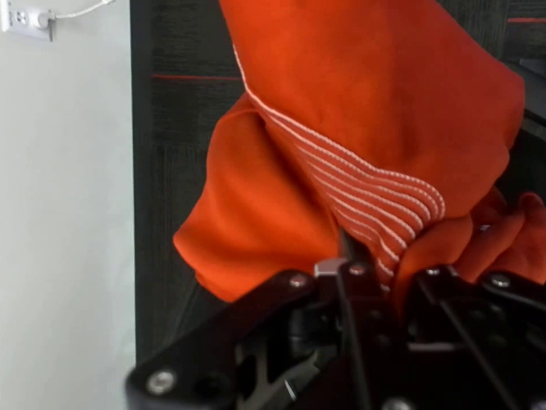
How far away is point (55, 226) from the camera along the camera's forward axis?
3.723 ft

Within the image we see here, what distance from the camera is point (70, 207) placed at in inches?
46.06

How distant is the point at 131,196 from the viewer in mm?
1401

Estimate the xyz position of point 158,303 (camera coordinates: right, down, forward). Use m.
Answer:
(-0.416, 0.360, 1.539)

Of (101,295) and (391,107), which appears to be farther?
(101,295)

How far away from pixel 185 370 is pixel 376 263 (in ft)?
0.253

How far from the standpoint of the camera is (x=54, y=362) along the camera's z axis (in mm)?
1204

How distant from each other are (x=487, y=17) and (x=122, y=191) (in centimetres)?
117.0

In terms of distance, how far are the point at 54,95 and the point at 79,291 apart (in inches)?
21.88

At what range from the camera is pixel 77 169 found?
1.172 m

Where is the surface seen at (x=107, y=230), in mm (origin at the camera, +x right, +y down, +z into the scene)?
(-512, 79, 1323)

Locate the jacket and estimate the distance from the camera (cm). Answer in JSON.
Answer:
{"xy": [374, 91], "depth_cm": 14.6}

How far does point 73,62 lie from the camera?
111.3 centimetres

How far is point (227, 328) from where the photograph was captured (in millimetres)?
100

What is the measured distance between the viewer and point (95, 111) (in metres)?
1.205

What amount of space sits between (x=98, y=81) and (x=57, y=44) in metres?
0.155

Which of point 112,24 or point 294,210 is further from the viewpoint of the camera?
point 112,24
